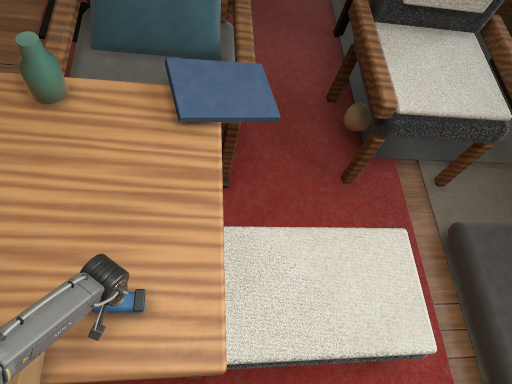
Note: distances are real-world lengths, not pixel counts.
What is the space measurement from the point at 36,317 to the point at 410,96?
66.65 inches

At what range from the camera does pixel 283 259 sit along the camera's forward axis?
143.3cm

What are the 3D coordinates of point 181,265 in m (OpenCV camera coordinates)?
(-0.210, 0.207, 1.096)

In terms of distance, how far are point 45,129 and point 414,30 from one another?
180.0 cm

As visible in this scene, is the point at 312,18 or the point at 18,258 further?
the point at 312,18

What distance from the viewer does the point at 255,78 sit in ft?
4.833

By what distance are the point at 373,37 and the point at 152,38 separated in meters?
0.997

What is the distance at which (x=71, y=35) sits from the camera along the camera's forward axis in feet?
4.960

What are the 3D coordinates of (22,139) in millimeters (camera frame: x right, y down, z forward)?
(-718, -161, 1196)

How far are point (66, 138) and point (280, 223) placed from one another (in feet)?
3.798

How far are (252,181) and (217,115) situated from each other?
0.861 m

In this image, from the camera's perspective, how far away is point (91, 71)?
1.564 metres

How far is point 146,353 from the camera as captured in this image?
97.7 cm

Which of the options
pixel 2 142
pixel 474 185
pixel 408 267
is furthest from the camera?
pixel 474 185

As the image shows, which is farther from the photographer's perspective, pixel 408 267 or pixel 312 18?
pixel 312 18

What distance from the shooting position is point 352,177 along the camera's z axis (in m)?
2.189

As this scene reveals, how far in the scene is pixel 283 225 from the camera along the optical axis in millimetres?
2058

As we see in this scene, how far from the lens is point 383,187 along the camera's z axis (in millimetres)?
2283

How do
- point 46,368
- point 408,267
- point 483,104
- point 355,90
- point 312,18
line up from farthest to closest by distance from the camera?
point 312,18
point 355,90
point 483,104
point 408,267
point 46,368

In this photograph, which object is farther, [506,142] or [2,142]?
[506,142]

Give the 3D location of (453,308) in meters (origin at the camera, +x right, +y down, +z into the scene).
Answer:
(1.025, 0.605, 2.018)

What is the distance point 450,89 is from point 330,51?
1119 millimetres

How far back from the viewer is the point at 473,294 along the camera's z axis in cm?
193.6
